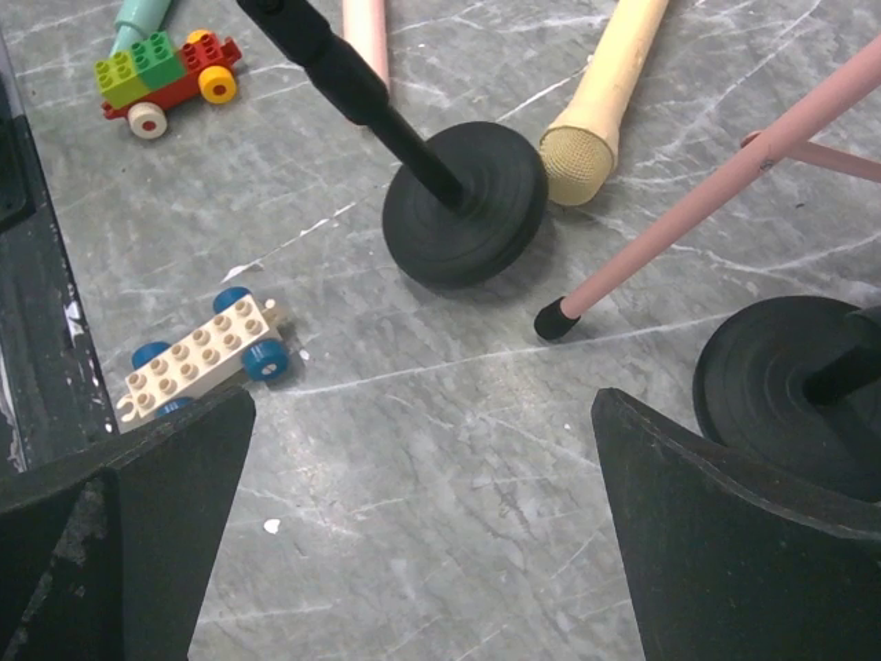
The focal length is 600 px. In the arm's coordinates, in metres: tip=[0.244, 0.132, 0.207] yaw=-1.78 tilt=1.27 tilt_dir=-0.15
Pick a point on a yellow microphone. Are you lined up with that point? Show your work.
Yellow microphone: pixel (581, 138)
Where the gripper would land if lowered straight down: (500, 500)
Gap right in the picture ~ 0.061 m
Gap up in the picture ~ 0.201 m
Picture right, in the arm's axes = (cos(yaw), sin(yaw)) = (cos(-1.78), sin(-1.78)) = (-0.208, -0.978)
Picture up, in the arm's axes = (-sin(yaw), cos(yaw)) = (0.978, -0.208)
Move = gap right * picture right + gap up * picture up = 0.061 * (-0.208, -0.978) + 0.201 * (0.978, -0.208) = (0.184, -0.101) m
Target = tip + move = (0.244, 0.132) + (0.184, -0.101) = (0.428, 0.031) m
Distance to move = sqrt(0.184**2 + (-0.101)**2) = 0.210 m
Lined up (within 0.02 m)? 0.210 >= 0.02, so no
